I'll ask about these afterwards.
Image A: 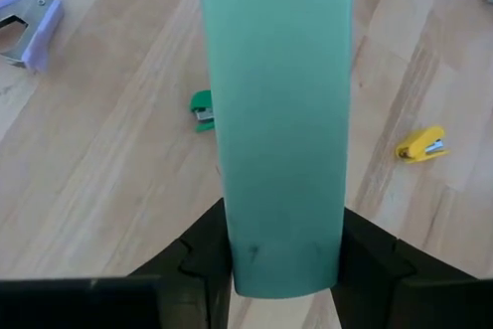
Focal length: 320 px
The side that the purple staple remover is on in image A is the left.
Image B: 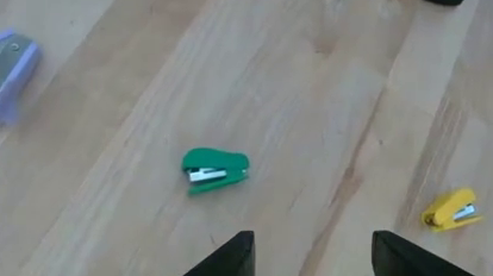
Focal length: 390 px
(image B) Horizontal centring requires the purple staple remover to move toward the right.
